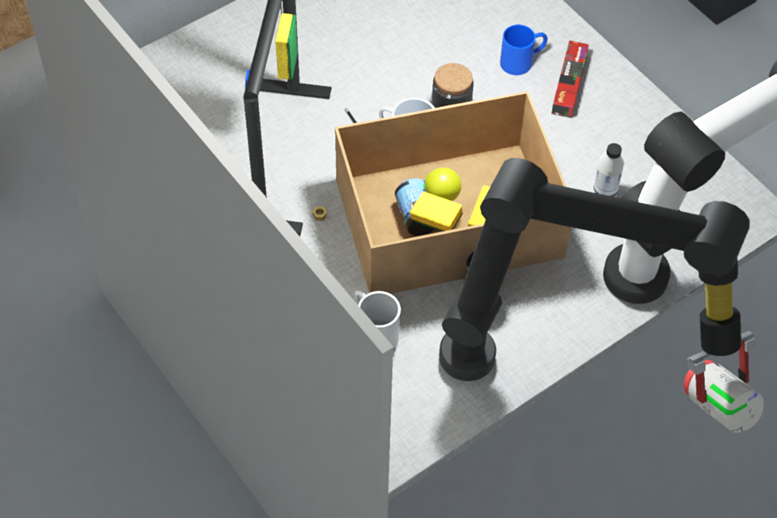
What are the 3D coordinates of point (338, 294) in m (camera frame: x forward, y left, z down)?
(2.294, 0.076, 0.054)

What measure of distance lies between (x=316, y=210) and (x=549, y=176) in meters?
0.473

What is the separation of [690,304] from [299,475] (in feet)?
4.274

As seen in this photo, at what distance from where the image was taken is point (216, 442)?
11.828 feet

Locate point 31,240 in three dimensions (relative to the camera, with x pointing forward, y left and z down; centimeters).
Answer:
(395.9, 94.4, -4.8)

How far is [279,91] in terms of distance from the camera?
10.532ft

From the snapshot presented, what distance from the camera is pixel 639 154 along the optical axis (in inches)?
123.63

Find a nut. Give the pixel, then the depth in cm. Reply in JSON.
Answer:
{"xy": [319, 210], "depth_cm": 303.7}

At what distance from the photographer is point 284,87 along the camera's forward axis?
3.213 metres

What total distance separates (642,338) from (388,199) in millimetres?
1048

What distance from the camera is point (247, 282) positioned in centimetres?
266.3

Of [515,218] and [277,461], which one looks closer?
[515,218]

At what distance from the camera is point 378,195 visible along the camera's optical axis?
3.065 metres

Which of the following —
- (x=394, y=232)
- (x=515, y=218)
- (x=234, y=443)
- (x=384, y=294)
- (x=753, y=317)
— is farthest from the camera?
(x=753, y=317)

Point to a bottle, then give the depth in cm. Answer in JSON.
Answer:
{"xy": [609, 171], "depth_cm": 298.6}

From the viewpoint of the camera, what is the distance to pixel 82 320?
150.47 inches

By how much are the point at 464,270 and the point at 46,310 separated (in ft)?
4.506

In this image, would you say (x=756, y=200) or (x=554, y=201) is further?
(x=756, y=200)

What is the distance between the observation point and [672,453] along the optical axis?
142.99 inches
